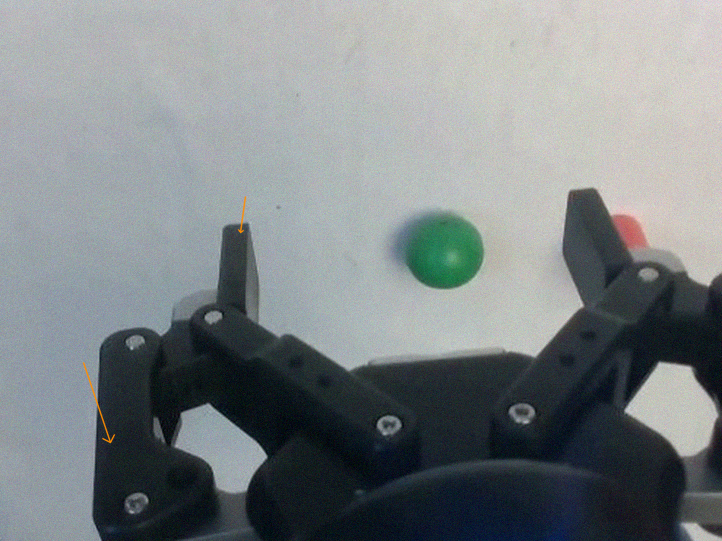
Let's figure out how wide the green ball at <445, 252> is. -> ~4.2 centimeters
